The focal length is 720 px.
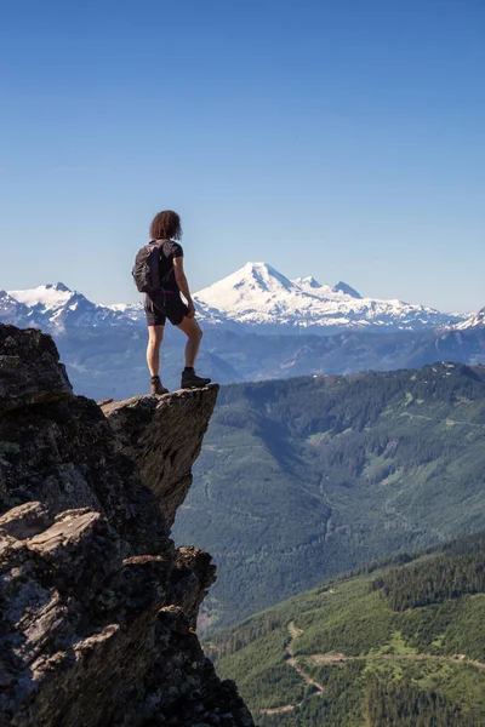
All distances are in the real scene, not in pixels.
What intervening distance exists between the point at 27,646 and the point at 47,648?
319mm

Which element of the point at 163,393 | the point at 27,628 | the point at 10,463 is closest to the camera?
the point at 27,628

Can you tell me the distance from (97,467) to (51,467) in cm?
154

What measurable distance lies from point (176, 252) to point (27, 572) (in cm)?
1101

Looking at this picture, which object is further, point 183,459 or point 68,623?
point 183,459

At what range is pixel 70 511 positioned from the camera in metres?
11.8

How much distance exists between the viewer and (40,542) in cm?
1080

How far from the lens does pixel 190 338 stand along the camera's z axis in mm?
21516

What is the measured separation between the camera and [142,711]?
12.0 meters

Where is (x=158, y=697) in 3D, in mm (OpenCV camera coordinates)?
(-1462, 5794, 12422)

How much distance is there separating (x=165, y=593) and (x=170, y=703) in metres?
2.32

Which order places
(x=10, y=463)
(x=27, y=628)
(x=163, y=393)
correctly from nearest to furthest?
(x=27, y=628) < (x=10, y=463) < (x=163, y=393)

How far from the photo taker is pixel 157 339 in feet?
70.7

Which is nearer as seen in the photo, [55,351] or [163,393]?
[55,351]

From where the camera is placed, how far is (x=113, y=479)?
15398 millimetres

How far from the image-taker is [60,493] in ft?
44.7

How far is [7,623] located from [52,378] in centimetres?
574

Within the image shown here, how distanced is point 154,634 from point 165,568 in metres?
1.54

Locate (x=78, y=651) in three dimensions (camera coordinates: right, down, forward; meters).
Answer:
(-2.28, 4.00, 9.95)

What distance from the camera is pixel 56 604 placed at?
10.2 metres

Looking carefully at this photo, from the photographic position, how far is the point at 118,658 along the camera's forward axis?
10.9 metres

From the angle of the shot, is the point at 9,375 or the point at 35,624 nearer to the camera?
the point at 35,624

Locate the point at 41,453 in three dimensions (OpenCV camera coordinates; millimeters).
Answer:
(-3868, 1741, 13805)
